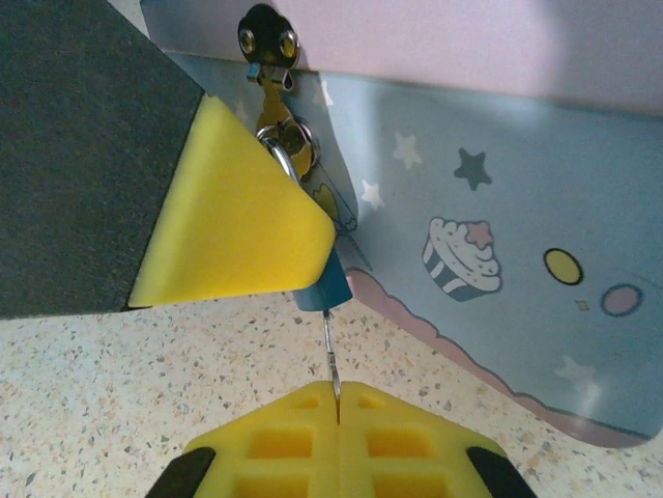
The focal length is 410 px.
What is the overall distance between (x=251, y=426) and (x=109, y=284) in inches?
1.33

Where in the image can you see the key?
(328, 348)

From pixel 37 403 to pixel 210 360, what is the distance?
97 mm

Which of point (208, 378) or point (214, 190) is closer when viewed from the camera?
point (214, 190)

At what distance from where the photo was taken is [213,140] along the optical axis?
0.063 metres

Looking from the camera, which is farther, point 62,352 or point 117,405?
point 62,352

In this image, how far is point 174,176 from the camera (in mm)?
62

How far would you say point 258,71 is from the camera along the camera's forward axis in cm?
8.6

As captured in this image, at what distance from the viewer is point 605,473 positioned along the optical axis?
0.405 ft

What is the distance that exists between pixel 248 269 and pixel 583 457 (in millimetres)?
125

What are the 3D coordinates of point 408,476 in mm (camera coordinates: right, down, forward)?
(11, 33, 59)

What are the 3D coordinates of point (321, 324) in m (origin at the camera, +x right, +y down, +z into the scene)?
(-0.005, 0.031, 0.180)

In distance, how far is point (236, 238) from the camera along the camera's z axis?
70mm

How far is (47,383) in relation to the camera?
20.6 cm

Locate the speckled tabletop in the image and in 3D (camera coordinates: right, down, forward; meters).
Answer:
(105, 374), at (-0.113, 0.060, 0.199)

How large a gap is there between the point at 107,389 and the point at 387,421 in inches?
6.82

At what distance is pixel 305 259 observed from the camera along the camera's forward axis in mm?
83

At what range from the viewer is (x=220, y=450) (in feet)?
0.209

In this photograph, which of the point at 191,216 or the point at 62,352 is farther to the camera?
the point at 62,352
